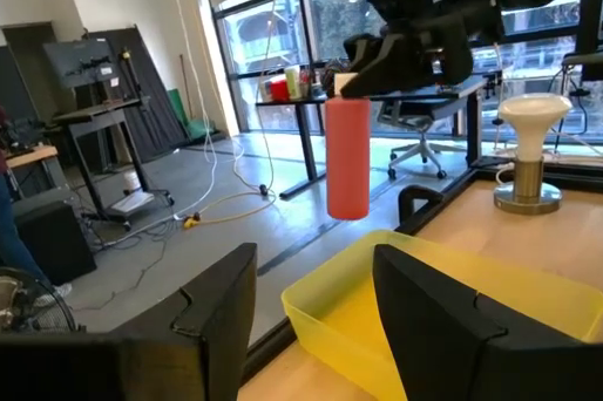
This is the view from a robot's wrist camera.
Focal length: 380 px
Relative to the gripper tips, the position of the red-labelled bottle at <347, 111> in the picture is higher.
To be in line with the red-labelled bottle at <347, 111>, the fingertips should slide 5.9 centimetres to the right.
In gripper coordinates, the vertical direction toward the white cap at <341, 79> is up.
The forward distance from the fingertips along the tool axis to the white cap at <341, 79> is 32.3 centimetres.
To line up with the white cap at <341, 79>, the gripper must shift right.
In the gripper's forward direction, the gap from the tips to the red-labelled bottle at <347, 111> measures 30.1 centimetres.
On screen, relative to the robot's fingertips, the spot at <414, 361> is lower.
